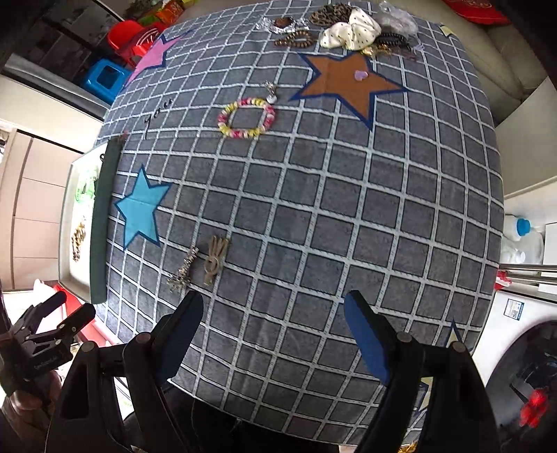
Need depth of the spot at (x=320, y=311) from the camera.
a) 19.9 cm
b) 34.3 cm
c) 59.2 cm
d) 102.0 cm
a)

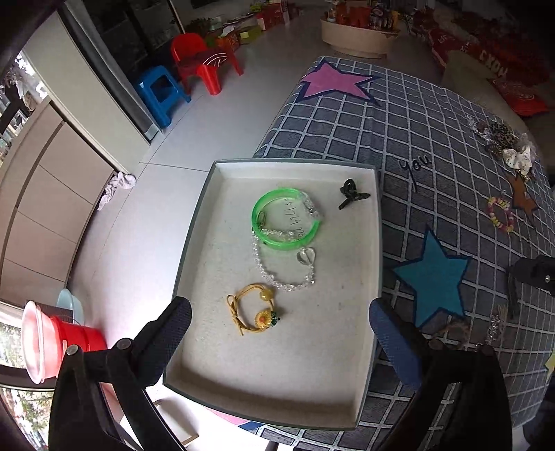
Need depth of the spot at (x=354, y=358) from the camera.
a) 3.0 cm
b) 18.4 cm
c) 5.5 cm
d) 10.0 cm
b)

